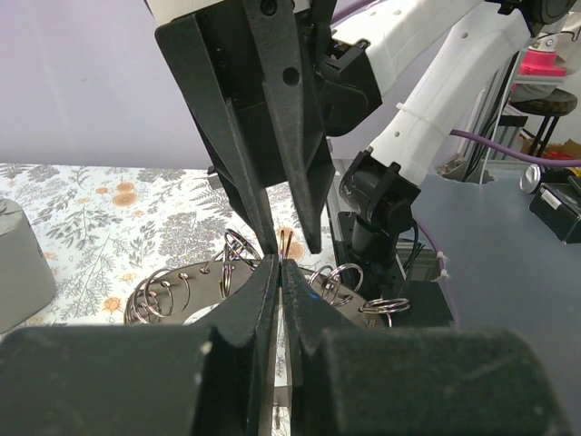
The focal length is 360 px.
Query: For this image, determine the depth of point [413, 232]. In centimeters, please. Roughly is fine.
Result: 55
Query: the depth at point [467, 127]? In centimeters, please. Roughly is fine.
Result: 66
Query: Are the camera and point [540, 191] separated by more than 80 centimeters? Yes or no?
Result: No.
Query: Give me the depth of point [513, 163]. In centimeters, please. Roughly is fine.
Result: 76
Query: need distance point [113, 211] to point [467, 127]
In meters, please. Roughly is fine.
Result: 0.65
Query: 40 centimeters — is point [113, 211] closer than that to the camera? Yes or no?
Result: No.
